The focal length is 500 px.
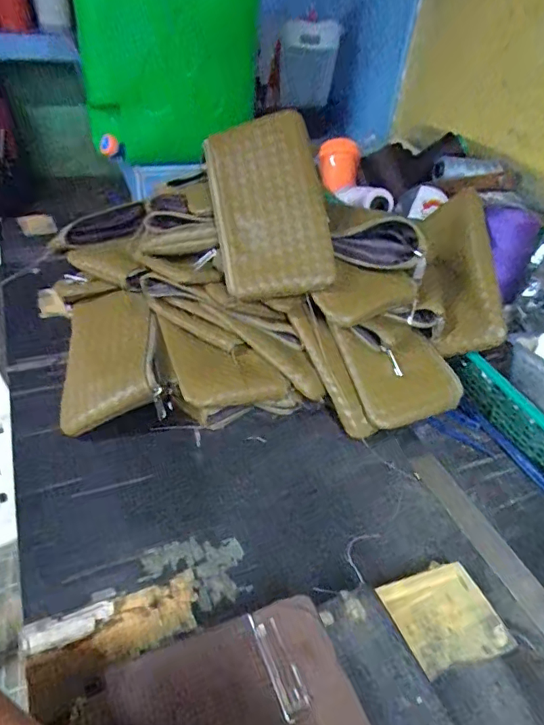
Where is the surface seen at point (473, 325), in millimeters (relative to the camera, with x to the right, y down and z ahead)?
(223, -41, 555)

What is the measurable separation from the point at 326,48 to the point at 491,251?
83.8cm

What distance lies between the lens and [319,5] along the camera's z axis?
3.524 ft

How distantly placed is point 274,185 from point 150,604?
41.5 centimetres

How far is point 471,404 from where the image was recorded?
1.969 ft

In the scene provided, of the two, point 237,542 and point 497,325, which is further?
point 497,325

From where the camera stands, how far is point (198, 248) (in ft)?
1.859

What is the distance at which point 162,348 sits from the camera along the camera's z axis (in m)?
0.529

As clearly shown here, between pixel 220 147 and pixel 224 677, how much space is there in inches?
19.23

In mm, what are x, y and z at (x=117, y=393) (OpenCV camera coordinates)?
(-151, 30, 490)

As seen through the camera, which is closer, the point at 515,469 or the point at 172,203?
the point at 515,469

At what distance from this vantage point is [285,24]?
3.533ft

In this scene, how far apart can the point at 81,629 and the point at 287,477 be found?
220 mm

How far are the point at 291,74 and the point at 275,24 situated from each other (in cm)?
11.7

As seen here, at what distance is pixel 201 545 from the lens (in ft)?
1.451

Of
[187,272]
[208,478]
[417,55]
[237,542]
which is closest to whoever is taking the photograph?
[237,542]

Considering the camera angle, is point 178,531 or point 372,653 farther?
point 178,531

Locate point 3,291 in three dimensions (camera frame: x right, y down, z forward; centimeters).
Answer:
(-38.2, -10.1, 71.5)

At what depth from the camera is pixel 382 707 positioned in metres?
0.309

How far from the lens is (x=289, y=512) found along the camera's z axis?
47.5cm

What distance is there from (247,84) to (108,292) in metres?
1.149

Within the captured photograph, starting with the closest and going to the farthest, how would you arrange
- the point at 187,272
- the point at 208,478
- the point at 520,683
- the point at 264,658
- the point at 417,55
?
the point at 264,658 → the point at 520,683 → the point at 208,478 → the point at 187,272 → the point at 417,55

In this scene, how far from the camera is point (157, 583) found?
16.26 inches
